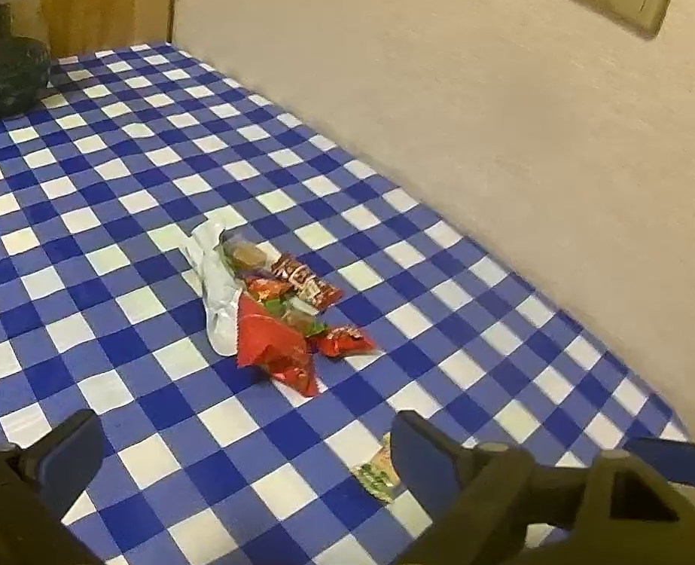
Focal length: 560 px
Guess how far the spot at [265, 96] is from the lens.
about 25.5 in
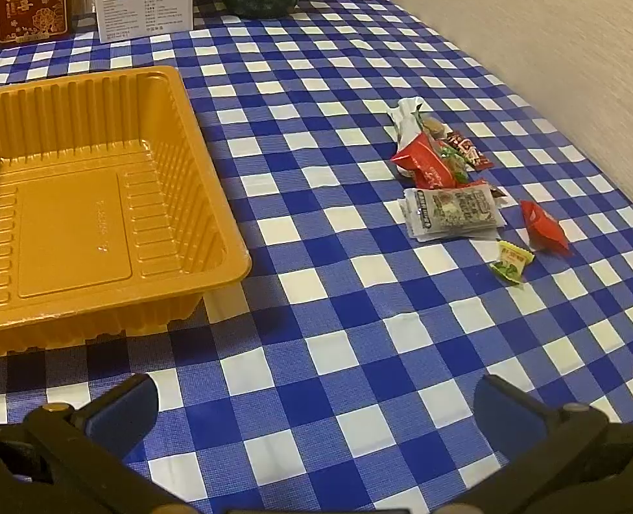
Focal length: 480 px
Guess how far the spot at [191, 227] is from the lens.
about 12.5 in
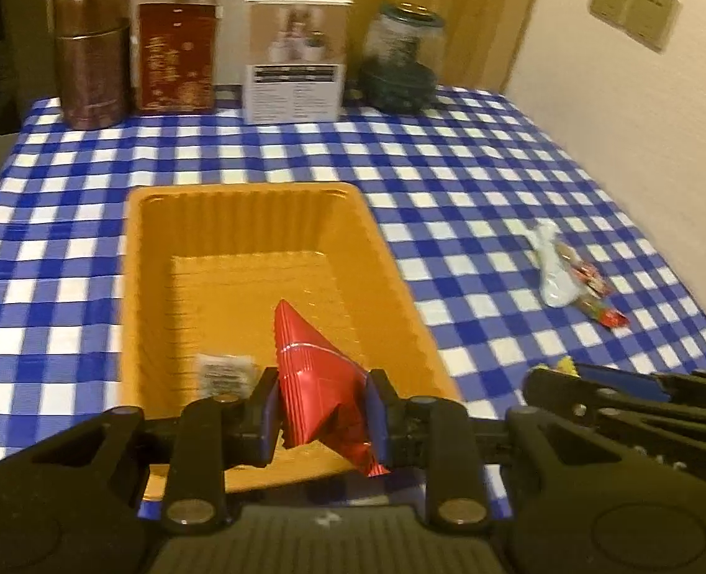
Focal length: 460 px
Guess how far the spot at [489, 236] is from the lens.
about 20.4 in
